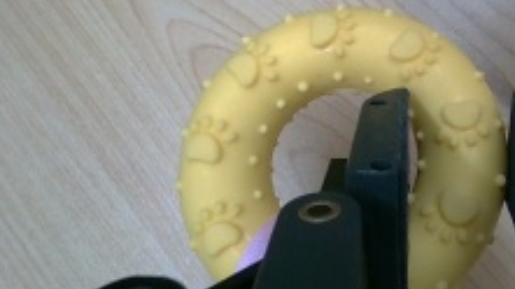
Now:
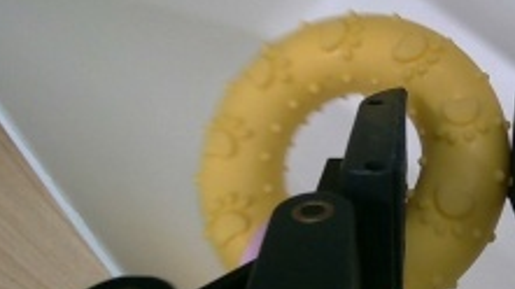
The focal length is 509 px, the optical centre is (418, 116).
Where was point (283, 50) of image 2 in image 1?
moved
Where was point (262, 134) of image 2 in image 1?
moved
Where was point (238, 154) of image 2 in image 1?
moved
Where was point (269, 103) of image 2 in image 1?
moved
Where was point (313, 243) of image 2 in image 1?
on the gripper
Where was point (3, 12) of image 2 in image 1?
out of view
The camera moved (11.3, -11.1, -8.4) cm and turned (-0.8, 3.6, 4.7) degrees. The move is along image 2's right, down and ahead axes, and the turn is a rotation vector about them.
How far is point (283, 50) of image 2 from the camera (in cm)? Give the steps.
Same point in image 1: it moved, so can't triangulate
Estimated depth ≈ 11.5 cm
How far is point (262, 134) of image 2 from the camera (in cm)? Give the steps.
Same point in image 1: it moved, so can't triangulate
Estimated depth ≈ 11.0 cm
